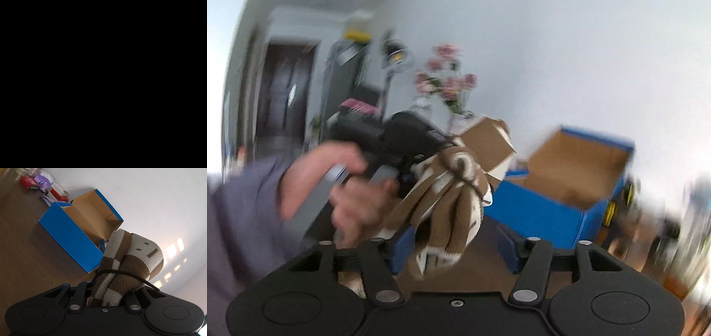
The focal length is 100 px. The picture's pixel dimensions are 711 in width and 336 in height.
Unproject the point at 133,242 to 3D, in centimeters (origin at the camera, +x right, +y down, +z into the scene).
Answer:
(2.8, -0.9, 9.0)

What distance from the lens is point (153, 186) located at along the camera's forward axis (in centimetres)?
56.8

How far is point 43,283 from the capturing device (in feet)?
0.705

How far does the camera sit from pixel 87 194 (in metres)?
0.586

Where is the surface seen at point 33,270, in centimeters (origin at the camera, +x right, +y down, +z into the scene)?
(-17.4, 4.5, 20.9)

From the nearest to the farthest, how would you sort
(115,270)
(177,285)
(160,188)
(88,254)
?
(115,270), (88,254), (160,188), (177,285)

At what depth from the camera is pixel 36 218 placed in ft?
1.057

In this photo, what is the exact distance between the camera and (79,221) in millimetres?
535

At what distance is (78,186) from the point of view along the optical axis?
23.18 inches

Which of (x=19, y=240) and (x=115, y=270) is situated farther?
(x=19, y=240)

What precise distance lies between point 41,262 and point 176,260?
3.512 ft

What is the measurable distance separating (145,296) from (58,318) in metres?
0.067

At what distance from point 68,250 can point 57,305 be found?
332 millimetres

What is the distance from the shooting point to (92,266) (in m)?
0.404

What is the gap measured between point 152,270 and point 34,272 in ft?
0.821

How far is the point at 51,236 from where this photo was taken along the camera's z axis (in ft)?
1.159

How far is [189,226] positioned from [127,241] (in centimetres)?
99.5

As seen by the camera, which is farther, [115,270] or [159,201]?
[159,201]

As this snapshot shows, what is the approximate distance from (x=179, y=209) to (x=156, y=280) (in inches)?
28.73

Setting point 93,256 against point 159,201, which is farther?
point 159,201

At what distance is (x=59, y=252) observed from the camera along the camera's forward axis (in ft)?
1.137

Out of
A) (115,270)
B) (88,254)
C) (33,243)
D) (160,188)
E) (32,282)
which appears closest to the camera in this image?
(115,270)

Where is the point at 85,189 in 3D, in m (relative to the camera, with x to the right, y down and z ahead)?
(-0.127, -0.428, 0.601)
